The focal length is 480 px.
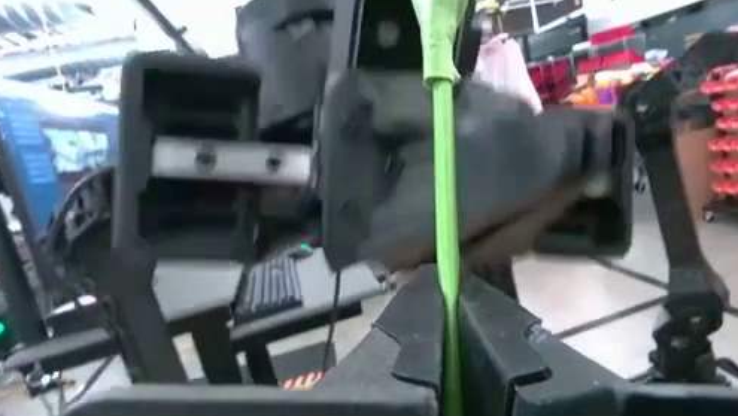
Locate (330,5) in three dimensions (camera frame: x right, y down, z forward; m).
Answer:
(-0.018, -0.098, 0.236)

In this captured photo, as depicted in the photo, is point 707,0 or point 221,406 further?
point 707,0

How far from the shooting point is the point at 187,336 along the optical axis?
110.2 cm

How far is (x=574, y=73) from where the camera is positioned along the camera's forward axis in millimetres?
5120

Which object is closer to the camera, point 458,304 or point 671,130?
point 458,304

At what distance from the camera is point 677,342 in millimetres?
560

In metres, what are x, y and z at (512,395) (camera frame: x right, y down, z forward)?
(0.018, 0.024, 0.060)

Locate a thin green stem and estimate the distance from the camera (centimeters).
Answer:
(443, 236), 9.8 centimeters

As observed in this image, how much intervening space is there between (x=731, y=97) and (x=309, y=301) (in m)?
3.564

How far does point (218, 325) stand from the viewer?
1082mm

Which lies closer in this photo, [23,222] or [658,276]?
[23,222]

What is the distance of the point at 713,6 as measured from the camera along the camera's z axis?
184.95 inches

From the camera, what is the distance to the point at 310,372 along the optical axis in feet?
9.135

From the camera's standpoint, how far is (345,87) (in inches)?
5.71

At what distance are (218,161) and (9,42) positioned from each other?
18.141ft

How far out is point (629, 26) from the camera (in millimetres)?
4889

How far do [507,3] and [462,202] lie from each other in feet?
17.889

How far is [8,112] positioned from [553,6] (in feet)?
16.779
